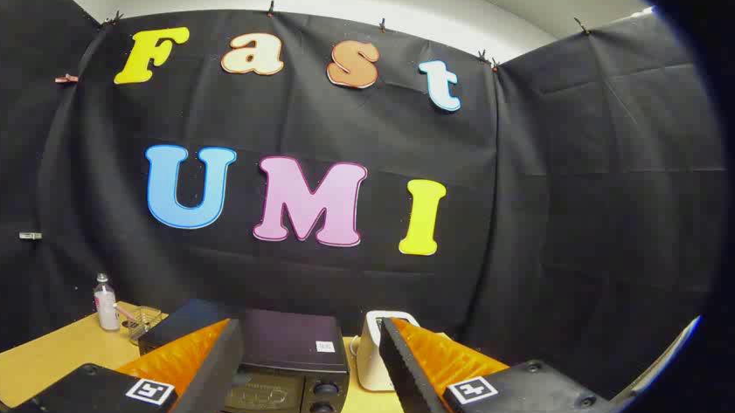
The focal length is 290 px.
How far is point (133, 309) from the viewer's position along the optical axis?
643mm

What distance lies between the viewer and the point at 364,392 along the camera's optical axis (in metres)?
0.49

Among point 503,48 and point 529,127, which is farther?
point 503,48

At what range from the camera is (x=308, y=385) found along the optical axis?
12.72 inches

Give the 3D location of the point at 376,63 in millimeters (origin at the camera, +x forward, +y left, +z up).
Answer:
(1014, -63, 653)

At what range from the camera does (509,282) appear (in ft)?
3.35

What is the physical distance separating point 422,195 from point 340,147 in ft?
1.17

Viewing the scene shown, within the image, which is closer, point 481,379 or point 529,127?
point 481,379

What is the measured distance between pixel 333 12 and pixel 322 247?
44.76 inches

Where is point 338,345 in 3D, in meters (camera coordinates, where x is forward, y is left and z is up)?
(0.417, 0.037, -0.261)

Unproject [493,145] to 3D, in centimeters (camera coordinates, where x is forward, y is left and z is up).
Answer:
(117.2, -57.6, 30.5)

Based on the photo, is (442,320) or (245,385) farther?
(442,320)

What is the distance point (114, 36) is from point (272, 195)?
115.8cm

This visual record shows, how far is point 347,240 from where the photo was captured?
3.086ft

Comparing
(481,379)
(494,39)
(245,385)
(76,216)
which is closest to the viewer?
(481,379)

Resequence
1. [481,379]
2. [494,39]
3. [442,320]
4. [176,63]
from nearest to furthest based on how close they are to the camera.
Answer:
[481,379], [176,63], [442,320], [494,39]

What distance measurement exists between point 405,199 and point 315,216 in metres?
0.33

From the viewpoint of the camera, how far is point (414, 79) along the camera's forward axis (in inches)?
41.93

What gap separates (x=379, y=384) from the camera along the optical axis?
490 mm

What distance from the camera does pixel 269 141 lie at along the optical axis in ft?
2.88

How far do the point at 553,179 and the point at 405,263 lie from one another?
70.4 centimetres

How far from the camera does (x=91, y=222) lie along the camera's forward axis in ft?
2.09

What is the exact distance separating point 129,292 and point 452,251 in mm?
1203
